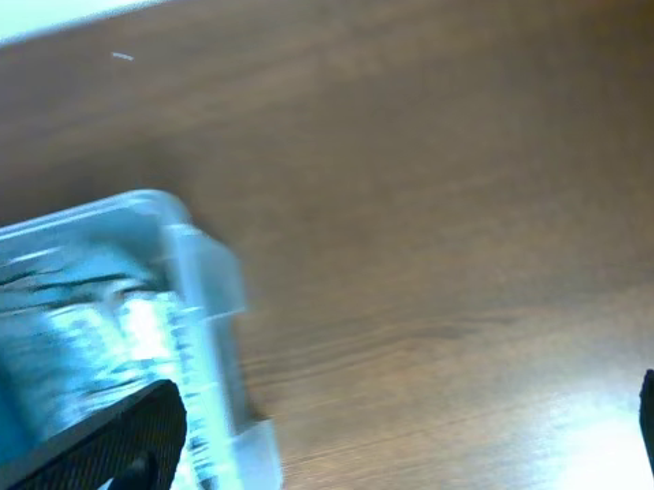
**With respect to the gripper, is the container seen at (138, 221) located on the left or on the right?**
Left.

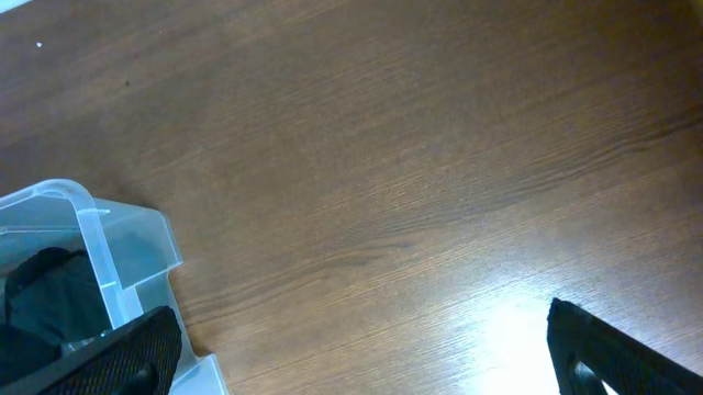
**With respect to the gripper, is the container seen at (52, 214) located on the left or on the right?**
Left.

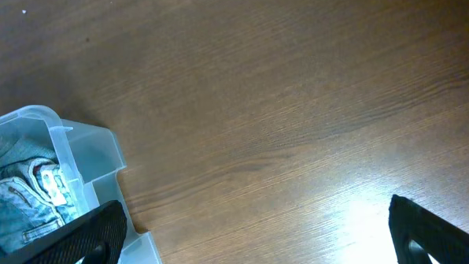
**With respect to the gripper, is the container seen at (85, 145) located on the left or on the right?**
Left.

